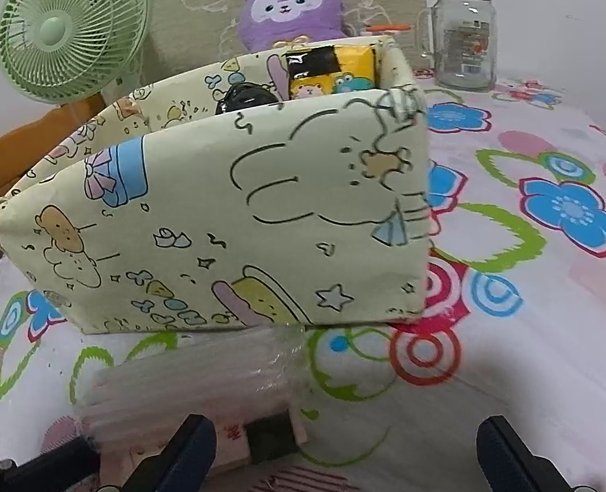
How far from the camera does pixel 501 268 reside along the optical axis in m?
0.161

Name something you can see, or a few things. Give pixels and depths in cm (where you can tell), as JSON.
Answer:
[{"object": "pack", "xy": [195, 390], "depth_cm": 13.0}, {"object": "purple plush", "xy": [289, 6]}, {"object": "bin", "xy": [230, 224], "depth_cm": 11.7}, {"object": "green fan", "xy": [71, 35]}]

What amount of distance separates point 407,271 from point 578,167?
0.720 ft

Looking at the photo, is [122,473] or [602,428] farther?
[122,473]

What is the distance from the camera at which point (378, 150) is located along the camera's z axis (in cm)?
9.6

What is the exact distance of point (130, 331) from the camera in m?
0.175

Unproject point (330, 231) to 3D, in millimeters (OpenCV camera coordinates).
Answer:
(9, -5, 116)

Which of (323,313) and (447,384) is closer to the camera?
(447,384)

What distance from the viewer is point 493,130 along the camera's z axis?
0.286 meters

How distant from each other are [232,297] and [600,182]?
0.270 meters

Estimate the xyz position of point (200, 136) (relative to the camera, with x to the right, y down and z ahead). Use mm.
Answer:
(-29, -32, 99)

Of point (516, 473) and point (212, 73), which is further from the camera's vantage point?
point (212, 73)

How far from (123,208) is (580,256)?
0.214 m

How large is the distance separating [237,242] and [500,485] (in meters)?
0.112

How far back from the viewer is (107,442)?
119 mm

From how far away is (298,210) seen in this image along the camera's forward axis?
4.39 inches

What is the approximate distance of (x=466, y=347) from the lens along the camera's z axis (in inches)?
5.22

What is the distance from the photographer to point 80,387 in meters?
0.163
